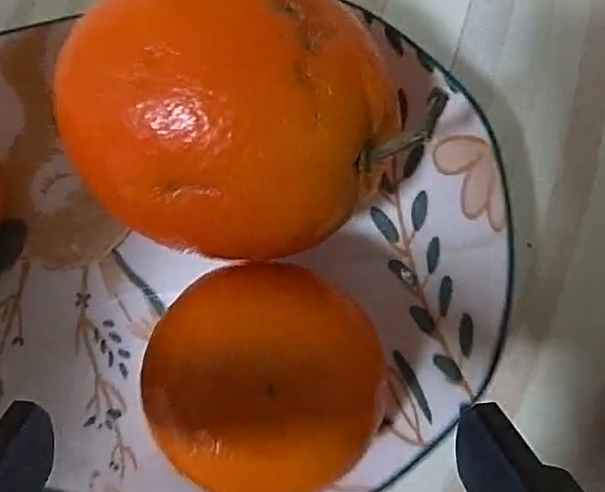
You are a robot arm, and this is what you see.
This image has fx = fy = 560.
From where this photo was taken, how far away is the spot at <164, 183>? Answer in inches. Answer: 4.4 inches.
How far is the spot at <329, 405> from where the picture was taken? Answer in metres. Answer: 0.123 metres.
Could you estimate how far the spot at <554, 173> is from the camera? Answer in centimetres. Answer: 17.3 centimetres.
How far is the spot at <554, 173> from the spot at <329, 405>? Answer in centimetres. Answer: 11.0 centimetres.
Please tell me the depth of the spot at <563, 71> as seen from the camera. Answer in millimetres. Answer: 176 millimetres.
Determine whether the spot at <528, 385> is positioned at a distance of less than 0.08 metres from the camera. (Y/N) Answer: N.
